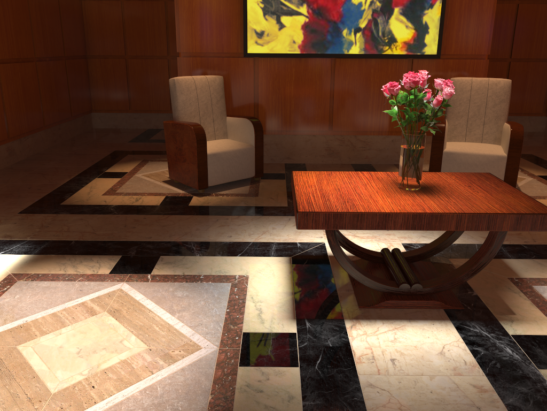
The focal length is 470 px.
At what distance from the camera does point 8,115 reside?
16.2 ft

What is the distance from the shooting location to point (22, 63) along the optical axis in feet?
17.1

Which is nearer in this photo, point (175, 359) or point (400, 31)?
point (175, 359)

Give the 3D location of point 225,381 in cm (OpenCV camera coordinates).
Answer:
(-19, 75, 182)

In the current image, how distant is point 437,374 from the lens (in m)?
1.87

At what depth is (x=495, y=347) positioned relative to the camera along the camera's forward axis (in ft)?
6.69

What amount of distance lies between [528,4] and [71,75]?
6498 millimetres

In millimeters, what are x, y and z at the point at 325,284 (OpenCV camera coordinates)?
(280, 531, 2570)

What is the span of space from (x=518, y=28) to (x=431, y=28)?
9.77ft

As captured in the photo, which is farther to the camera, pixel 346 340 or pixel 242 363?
pixel 346 340

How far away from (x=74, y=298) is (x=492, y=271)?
7.54 ft

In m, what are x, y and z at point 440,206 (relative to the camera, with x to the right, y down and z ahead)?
(0.77, 0.09, 2.18)

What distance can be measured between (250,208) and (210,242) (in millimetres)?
719

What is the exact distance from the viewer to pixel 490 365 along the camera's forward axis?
6.30 feet

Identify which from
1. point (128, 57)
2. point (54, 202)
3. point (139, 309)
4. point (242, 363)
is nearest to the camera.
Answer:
point (242, 363)

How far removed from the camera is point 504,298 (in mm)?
2440

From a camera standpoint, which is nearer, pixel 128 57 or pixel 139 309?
pixel 139 309

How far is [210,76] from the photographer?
4494 mm

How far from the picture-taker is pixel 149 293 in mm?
2461

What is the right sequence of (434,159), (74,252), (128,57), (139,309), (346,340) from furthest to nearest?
(128,57)
(434,159)
(74,252)
(139,309)
(346,340)

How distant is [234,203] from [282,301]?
5.25 feet

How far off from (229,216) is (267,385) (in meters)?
1.88

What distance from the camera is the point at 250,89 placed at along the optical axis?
497 cm
